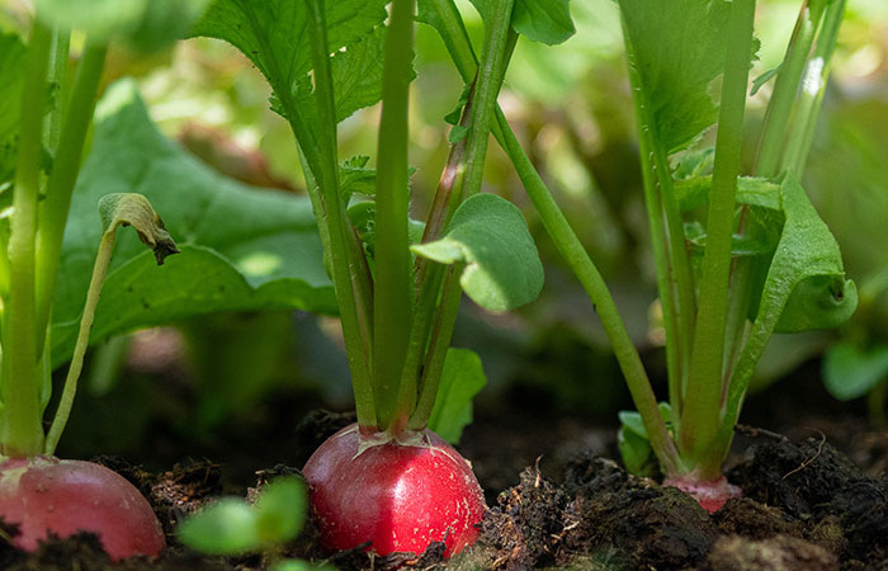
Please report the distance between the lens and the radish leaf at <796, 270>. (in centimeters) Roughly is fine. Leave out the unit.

22

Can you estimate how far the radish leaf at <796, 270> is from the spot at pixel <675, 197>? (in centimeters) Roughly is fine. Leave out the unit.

3

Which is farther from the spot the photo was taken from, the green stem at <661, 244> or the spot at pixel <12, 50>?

green stem at <661, 244>

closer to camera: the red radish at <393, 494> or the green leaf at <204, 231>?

red radish

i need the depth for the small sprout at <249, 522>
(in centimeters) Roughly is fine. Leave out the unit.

16

